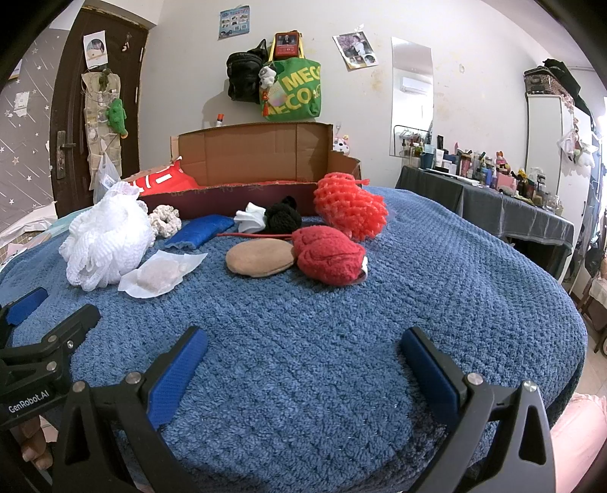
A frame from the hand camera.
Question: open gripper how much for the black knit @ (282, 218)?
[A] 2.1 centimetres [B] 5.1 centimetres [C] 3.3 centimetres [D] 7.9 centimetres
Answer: [C]

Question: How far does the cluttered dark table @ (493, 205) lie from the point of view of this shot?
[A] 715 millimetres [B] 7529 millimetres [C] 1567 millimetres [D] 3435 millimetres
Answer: [A]

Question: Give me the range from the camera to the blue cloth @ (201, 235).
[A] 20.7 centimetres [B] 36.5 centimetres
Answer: [A]

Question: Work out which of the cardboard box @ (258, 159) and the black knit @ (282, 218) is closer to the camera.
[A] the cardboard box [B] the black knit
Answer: [B]

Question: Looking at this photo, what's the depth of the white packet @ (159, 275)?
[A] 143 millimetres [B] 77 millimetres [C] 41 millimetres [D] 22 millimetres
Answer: [A]

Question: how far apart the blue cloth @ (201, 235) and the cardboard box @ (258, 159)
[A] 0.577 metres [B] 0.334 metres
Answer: [B]

